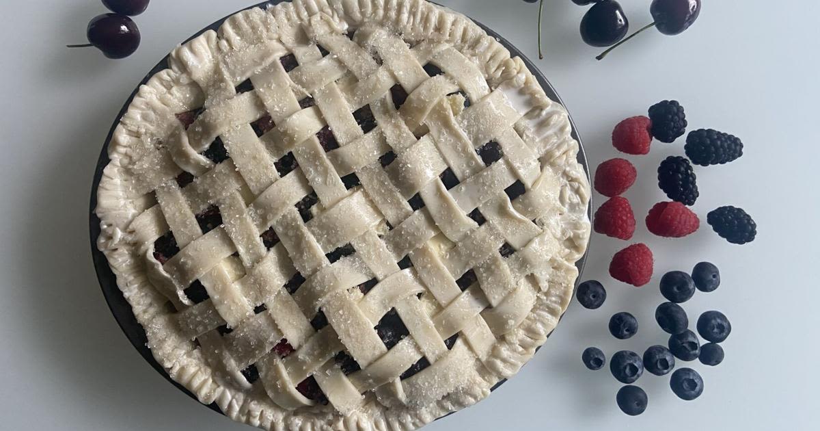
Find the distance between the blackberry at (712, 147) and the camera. Close to 414 mm.
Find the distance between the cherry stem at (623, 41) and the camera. Close to 419 mm.
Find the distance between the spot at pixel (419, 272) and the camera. Close to 364 mm.
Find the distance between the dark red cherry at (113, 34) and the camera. Close to 404 mm.
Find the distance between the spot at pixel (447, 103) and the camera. Close to 366 mm.
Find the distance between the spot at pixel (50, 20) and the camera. Close to 427 mm.
